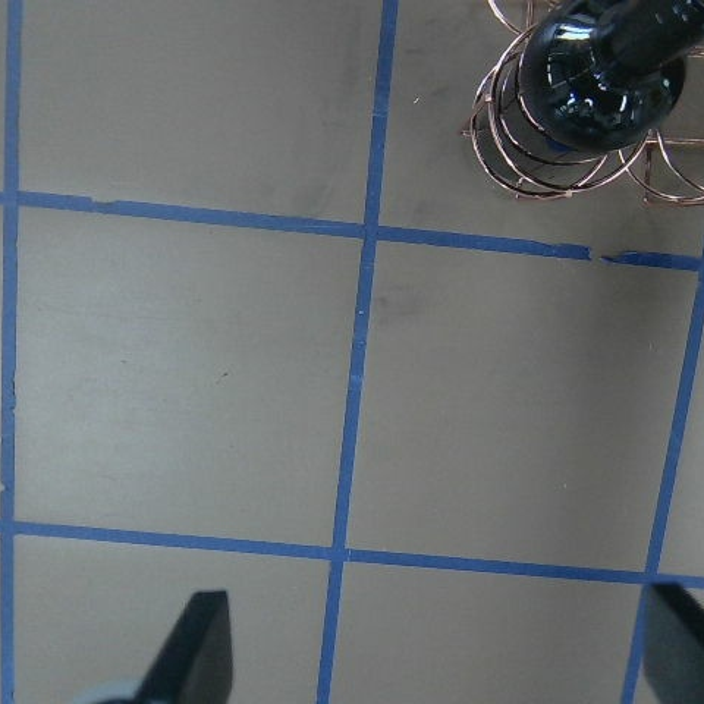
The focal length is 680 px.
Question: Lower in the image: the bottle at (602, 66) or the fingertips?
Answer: The fingertips

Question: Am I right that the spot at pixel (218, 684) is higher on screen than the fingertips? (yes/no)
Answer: No

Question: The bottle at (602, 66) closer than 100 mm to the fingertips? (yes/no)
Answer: No

